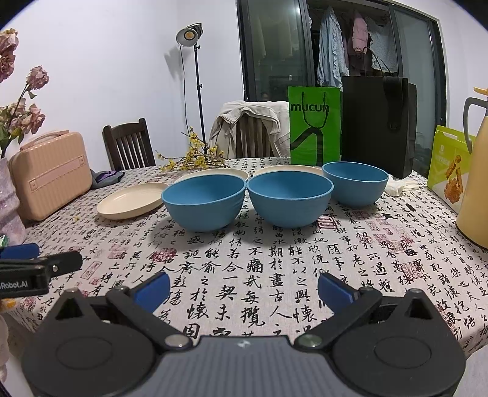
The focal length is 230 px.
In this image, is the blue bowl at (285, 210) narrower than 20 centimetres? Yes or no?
Yes
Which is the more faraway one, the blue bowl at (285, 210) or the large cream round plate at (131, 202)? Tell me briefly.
Looks like the large cream round plate.
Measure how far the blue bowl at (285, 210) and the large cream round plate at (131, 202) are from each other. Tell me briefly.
Best guess: 43.1 centimetres.
